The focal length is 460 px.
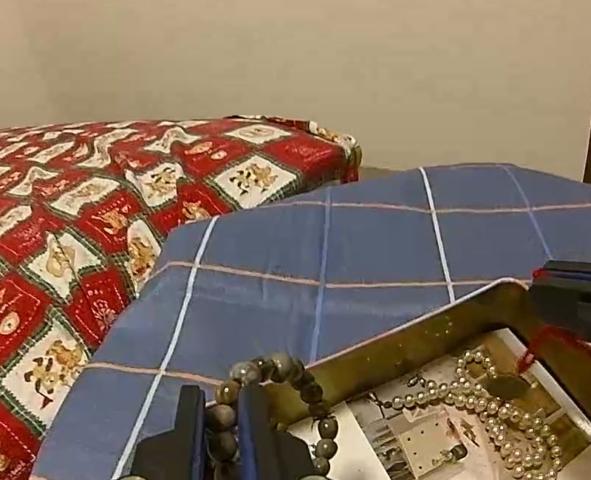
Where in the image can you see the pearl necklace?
(500, 415)

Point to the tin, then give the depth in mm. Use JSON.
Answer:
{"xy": [426, 334], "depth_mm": 236}

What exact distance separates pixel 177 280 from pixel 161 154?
0.293 meters

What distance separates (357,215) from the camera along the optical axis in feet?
1.242

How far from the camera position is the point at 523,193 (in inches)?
15.37

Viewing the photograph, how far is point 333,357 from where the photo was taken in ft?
0.698

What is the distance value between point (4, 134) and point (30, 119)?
128.2cm

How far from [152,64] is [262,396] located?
1866 mm

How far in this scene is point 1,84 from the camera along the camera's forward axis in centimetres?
188.0

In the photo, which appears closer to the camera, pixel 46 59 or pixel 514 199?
pixel 514 199

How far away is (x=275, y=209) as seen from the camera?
386mm

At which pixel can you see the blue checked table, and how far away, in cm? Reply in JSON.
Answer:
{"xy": [360, 238], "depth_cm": 35.9}

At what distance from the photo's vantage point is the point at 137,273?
367 mm

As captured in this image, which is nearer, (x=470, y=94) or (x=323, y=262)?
(x=323, y=262)

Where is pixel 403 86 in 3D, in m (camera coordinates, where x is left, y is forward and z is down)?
(-0.349, 1.343, -0.478)

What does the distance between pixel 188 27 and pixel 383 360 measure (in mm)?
1624

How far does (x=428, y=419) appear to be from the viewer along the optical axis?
226mm

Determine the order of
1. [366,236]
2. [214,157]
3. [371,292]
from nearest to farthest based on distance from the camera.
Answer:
[371,292]
[366,236]
[214,157]

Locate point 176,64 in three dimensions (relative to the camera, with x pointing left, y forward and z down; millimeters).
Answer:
(445, 1668, -705)

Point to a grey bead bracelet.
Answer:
(271, 385)

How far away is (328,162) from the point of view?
1.804 feet
